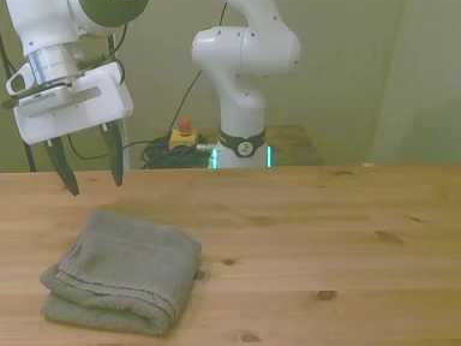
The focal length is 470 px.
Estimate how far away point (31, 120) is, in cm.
75.6
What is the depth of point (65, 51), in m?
0.689
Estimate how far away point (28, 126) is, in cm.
76.2
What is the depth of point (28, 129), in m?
0.764
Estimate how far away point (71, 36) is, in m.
0.700
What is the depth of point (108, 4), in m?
0.640
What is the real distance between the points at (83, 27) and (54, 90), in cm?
10.8
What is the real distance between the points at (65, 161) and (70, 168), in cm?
1.5
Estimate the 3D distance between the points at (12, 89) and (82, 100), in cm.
11.6
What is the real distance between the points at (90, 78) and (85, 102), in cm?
3.7
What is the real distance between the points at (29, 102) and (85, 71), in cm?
11.0
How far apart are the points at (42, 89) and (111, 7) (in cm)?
17.4
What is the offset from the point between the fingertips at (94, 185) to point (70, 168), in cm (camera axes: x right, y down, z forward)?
-4.2, -2.8, 1.3
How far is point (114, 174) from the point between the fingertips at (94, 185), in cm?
5.3
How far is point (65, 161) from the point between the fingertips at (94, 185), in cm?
6.2
